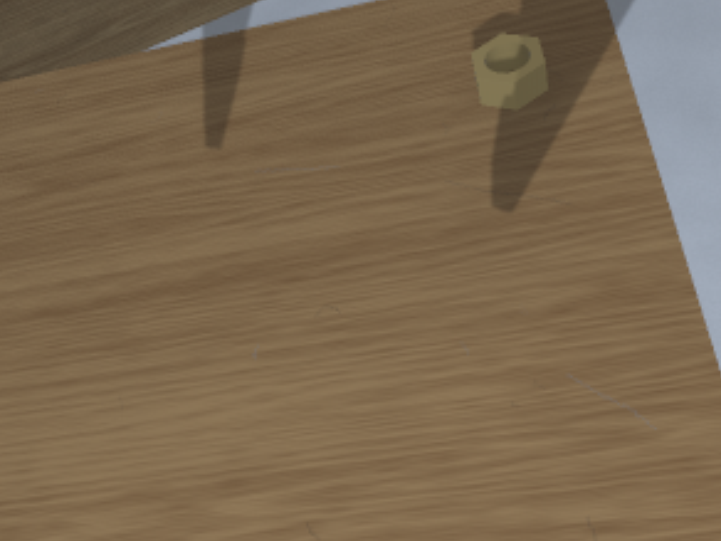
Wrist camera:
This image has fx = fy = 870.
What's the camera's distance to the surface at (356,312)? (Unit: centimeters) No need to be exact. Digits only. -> 22
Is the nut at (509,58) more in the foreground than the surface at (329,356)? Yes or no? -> No
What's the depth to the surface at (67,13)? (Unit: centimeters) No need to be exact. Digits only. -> 196
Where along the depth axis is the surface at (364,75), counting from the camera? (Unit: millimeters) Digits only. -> 271
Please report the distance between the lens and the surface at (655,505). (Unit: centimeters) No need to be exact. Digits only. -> 17
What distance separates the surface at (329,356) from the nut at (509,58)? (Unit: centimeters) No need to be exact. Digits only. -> 11
